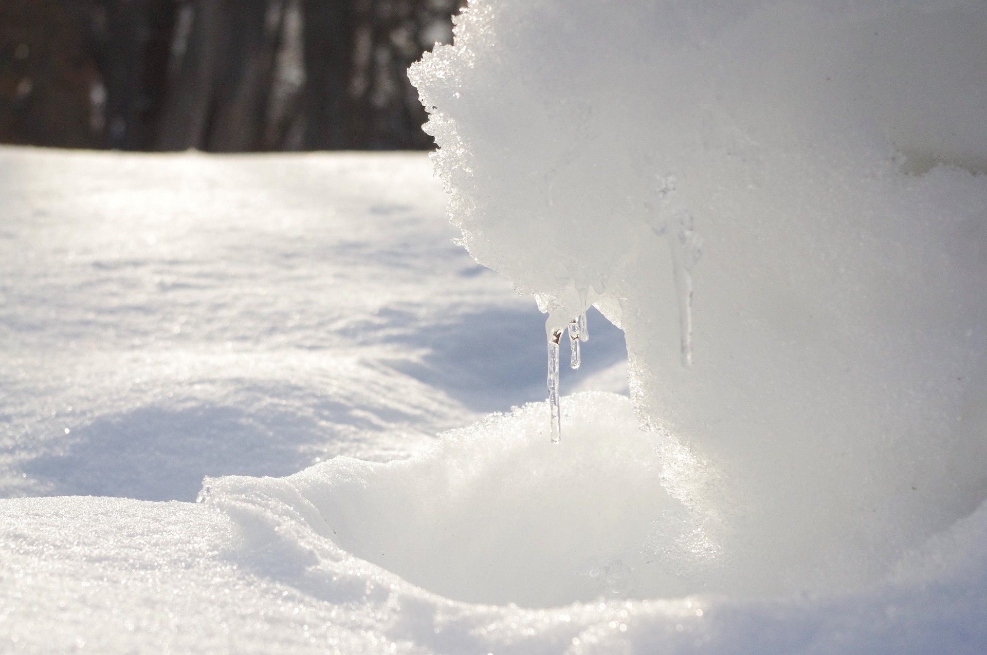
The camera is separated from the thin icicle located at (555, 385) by 85.6 cm.
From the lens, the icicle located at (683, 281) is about 76.2 cm away.
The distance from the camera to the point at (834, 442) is 79.7 cm.
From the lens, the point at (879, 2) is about 76.1 cm away.
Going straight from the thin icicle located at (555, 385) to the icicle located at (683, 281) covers 13.2 cm.
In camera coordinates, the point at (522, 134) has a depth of 80.3 cm.
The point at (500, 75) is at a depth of 80.2 cm.
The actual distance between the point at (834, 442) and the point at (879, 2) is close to 25.4 cm.
